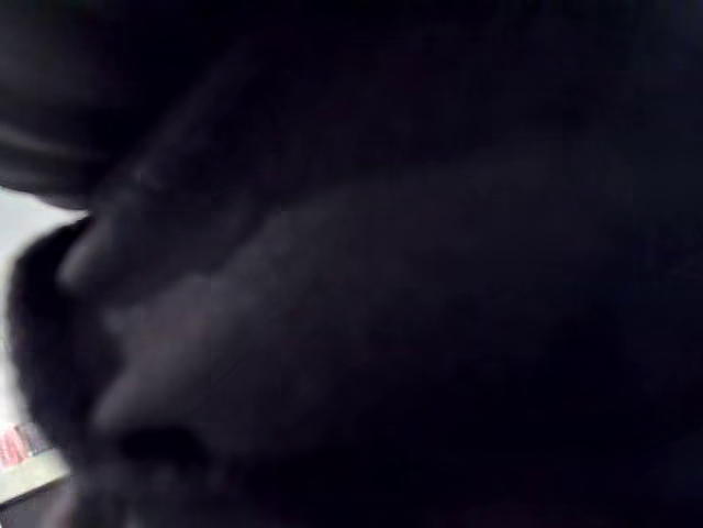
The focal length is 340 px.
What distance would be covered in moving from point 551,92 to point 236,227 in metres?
0.067

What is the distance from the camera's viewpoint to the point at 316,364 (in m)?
0.063

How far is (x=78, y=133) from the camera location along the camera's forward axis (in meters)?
0.068

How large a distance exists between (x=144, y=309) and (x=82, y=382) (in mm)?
23

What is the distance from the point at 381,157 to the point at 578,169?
3.5cm

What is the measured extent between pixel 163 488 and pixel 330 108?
0.079 m

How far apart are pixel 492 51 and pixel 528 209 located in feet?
0.102

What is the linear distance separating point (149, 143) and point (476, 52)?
0.221ft

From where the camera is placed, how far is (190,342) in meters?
0.071

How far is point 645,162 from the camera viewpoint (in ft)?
0.199

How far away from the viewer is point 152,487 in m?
0.064

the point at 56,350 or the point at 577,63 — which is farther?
the point at 56,350

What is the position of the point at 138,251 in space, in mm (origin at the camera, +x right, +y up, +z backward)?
(-47, 7, -79)

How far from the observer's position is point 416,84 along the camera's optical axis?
6.7 cm

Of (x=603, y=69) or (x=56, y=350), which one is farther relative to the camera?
(x=56, y=350)

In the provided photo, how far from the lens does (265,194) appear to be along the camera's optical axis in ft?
0.241

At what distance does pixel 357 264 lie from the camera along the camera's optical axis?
0.216 feet

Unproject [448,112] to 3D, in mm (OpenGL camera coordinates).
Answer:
(20, 33, -66)

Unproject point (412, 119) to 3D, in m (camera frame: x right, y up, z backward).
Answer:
(0.013, 0.032, -0.067)

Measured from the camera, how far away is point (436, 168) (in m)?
0.067
